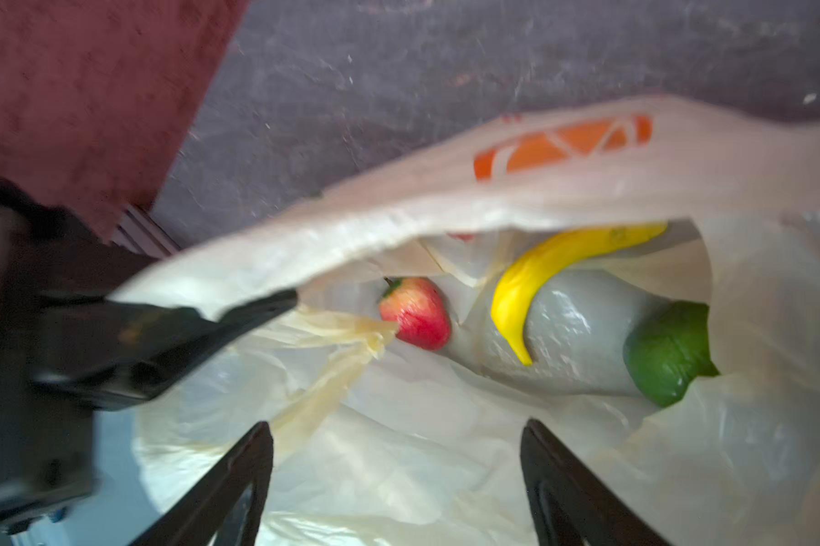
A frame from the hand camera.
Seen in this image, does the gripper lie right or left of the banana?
left

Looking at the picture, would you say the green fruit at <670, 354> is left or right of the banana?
right

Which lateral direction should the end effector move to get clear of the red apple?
left

